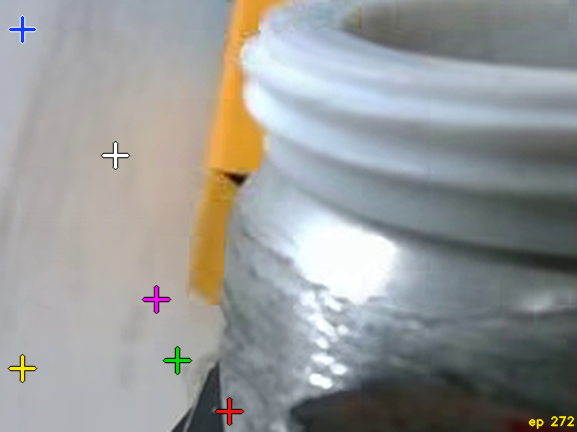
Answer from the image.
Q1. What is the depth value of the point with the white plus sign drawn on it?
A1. 70.1 cm.

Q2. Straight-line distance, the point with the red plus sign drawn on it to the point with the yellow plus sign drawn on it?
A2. Looks like 60.2 cm.

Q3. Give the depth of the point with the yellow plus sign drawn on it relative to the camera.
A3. Estimated at 63.0 cm.

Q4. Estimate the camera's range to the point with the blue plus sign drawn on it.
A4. That's 72.3 cm.

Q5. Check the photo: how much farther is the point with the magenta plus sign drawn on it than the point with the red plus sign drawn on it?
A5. It's 60.9 cm farther away.

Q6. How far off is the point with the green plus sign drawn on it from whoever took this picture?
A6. Depth: 66.1 cm.

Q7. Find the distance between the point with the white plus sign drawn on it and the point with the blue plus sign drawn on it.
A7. Just about 12.7 cm.

